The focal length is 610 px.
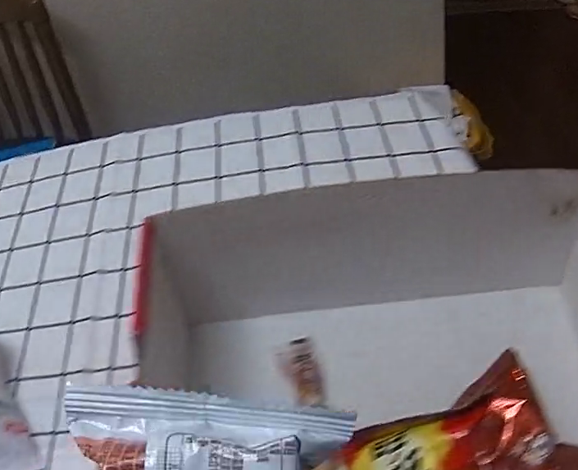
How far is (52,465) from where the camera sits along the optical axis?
1.202 ft

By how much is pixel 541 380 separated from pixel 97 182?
1.405 ft

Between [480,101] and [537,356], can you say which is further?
[480,101]

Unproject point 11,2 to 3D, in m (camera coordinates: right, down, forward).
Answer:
(-0.494, -0.459, 1.008)

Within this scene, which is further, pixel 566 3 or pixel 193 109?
pixel 566 3

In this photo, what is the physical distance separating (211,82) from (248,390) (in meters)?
1.055

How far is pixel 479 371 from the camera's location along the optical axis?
15.12 inches

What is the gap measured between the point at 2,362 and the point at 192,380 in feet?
0.500

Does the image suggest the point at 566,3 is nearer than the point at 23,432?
No

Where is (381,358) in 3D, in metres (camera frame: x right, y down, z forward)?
(0.062, 0.080, 0.398)

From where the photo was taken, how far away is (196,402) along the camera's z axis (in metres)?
0.137

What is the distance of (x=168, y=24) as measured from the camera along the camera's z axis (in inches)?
48.20

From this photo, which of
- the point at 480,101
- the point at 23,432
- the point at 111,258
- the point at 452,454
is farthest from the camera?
the point at 480,101

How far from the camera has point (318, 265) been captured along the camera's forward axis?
0.400 m

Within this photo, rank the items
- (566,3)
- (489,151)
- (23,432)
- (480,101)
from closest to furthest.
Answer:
(23,432)
(489,151)
(480,101)
(566,3)

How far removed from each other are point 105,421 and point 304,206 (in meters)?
0.245

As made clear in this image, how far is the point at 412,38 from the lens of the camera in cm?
132.8

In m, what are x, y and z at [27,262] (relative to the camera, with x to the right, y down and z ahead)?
(-0.230, 0.020, 0.508)

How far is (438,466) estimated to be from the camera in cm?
26.0

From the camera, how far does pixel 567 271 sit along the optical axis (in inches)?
15.97

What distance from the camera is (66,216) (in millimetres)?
543

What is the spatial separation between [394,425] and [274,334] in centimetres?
14.6

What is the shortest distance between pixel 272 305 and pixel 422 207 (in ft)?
0.418
